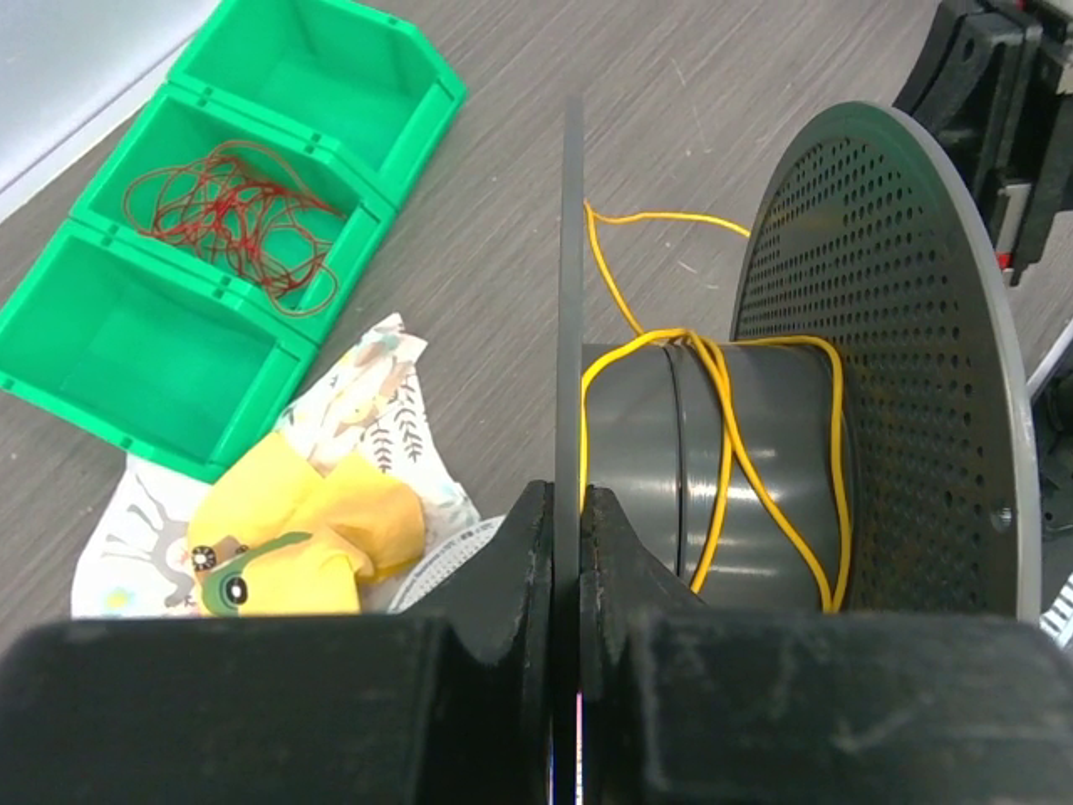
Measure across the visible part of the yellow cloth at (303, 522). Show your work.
Actual span ≈ 15.2 cm
Endpoints: (189, 525), (422, 520)
Span in pixels = √((422 - 189)² + (525 - 520)²) = 233 px
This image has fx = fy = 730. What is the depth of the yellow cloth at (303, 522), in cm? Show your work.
Depth = focal length × actual span / span in pixels = 730 × 15.2 / 233 = 47.6 cm
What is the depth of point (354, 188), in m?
0.529
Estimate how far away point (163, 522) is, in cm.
48.1
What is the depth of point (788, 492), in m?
0.162
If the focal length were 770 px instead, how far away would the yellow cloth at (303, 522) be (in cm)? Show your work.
Depth = focal length × actual span / span in pixels = 770 × 15.2 / 233 = 50.2 cm
